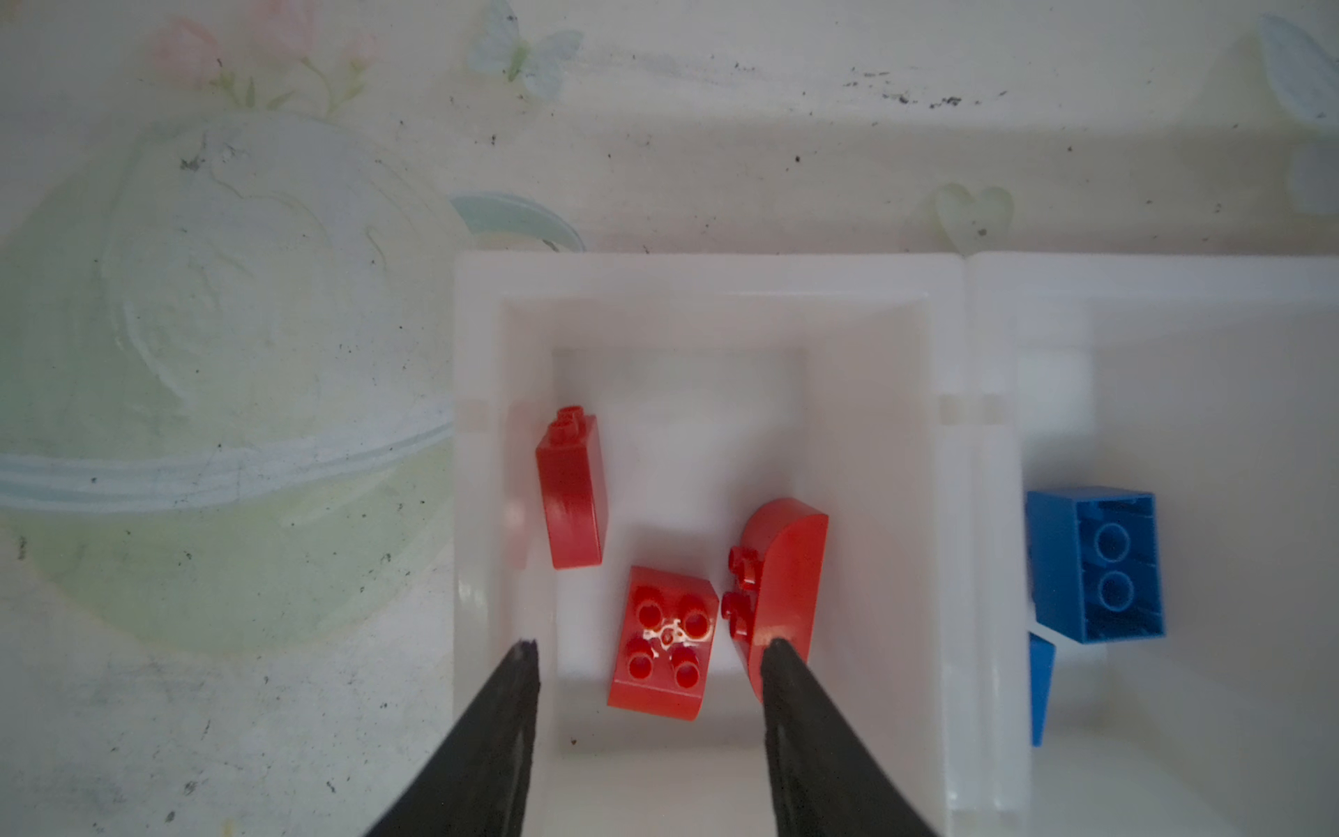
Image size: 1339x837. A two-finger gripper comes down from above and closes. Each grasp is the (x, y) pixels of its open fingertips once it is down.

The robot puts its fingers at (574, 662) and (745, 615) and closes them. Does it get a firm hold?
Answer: No

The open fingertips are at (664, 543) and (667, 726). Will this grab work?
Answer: Yes

